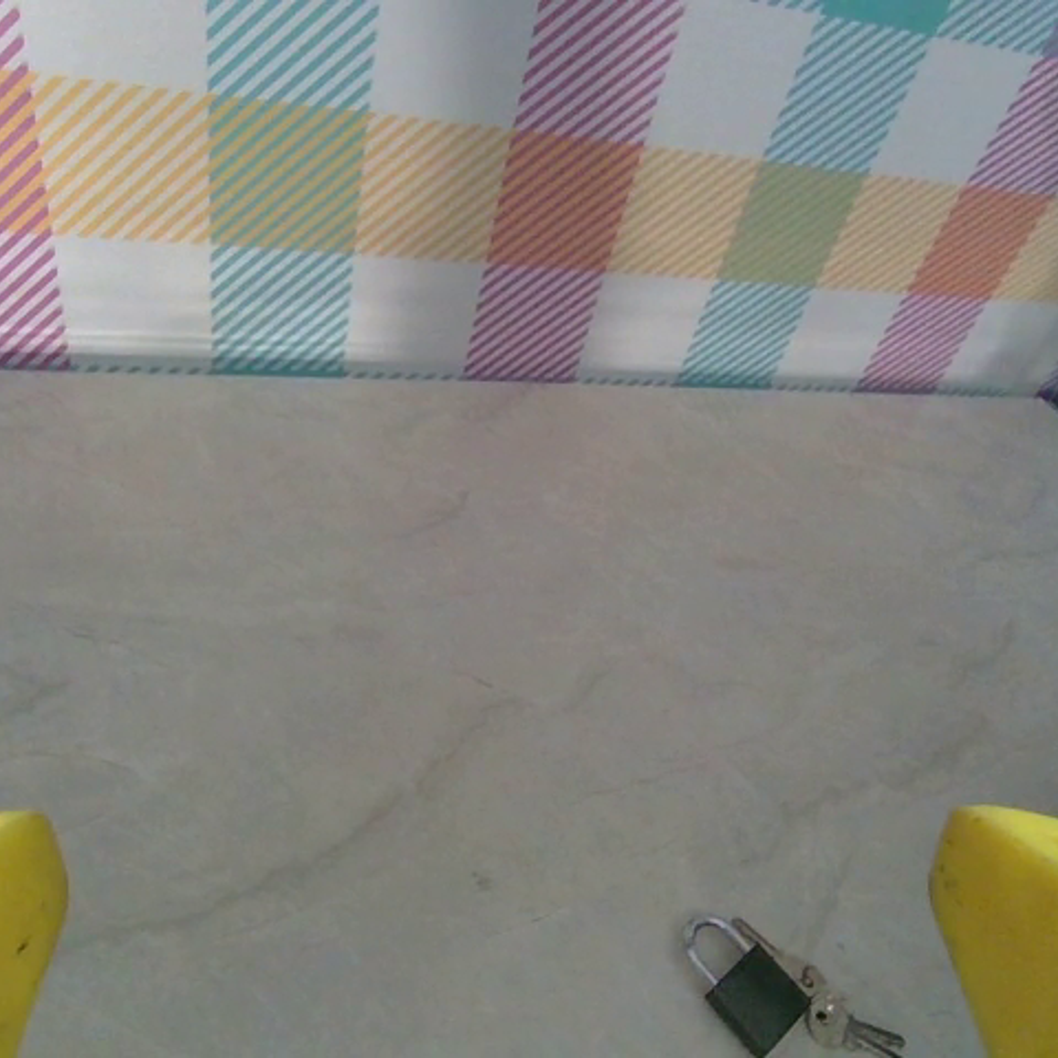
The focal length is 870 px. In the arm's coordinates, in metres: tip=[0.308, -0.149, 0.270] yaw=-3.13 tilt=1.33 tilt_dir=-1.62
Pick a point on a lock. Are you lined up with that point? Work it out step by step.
Lock: pixel (754, 997)
Spot straight below the gripper: below the picture
Offset right in the picture ~ 0.154 m
Offset up in the picture ~ 0.086 m
Picture right, in the arm's axes = (cos(yaw), sin(yaw)) = (cos(-3.13), sin(-3.13)) = (-1.000, -0.012)
Picture up, in the arm's axes = (-sin(yaw), cos(yaw)) = (0.012, -1.000)
Move = offset right * picture right + offset up * picture up = 0.154 * (-1.000, -0.012) + 0.086 * (0.012, -1.000) = (-0.153, -0.088) m
Target = tip + move = (0.308, -0.149) + (-0.153, -0.088) = (0.155, -0.237) m
Length of the move = sqrt((-0.153)**2 + (-0.088)**2) = 0.177 m
Lined up (within 0.02 m)? 0.177 >= 0.02, so no
